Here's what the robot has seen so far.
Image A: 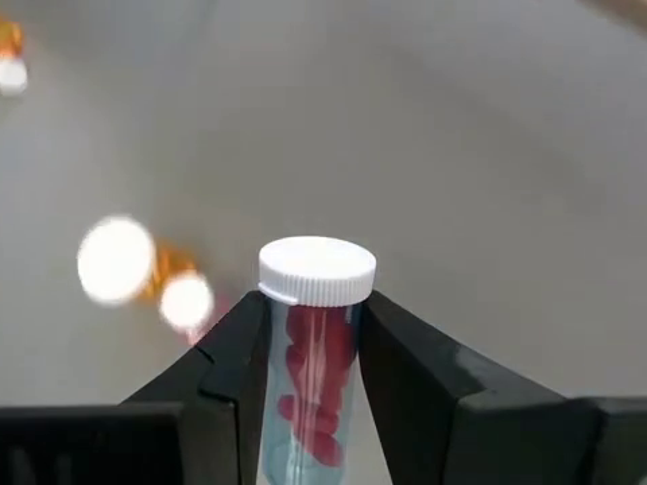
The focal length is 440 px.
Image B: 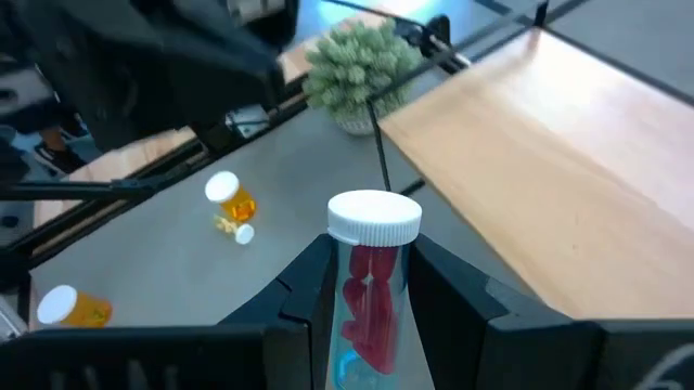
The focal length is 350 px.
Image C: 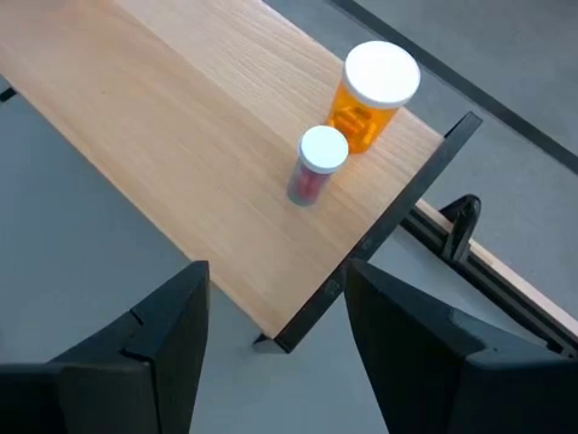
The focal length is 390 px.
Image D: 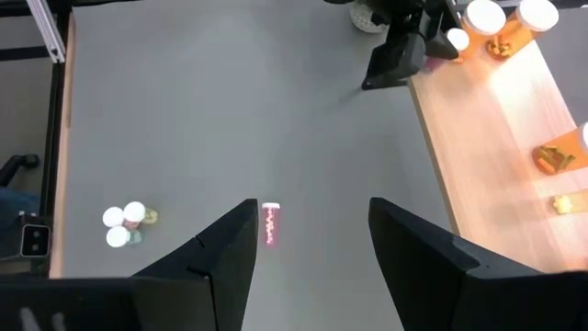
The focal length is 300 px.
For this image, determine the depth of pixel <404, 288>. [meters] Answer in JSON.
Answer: {"value_m": 0.083}
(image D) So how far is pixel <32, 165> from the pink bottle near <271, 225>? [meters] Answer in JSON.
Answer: {"value_m": 0.393}
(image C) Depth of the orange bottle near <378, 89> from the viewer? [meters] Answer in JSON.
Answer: {"value_m": 0.228}
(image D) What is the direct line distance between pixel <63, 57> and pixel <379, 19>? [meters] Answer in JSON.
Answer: {"value_m": 0.544}
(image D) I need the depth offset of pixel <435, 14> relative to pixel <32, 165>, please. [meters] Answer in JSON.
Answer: {"value_m": -0.153}
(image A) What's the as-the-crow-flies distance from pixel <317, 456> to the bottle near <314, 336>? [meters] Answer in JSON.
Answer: {"value_m": 0.030}
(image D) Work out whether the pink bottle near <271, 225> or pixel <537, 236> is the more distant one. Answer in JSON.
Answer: {"value": "pink bottle near <271, 225>"}
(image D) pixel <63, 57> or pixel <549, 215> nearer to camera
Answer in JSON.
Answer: {"value": "pixel <549, 215>"}
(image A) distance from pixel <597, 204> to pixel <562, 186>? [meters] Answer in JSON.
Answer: {"value_m": 0.020}
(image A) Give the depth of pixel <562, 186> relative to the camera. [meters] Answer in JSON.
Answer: {"value_m": 0.261}
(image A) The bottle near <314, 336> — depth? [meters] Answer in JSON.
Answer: {"value_m": 0.093}
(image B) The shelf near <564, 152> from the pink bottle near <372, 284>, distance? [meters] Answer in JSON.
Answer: {"value_m": 0.254}
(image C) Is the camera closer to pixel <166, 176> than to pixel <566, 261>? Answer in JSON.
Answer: {"value": true}
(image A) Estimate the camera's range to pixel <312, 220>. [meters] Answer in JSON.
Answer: {"value_m": 0.283}
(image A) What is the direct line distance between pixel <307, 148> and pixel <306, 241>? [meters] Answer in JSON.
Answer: {"value_m": 0.195}
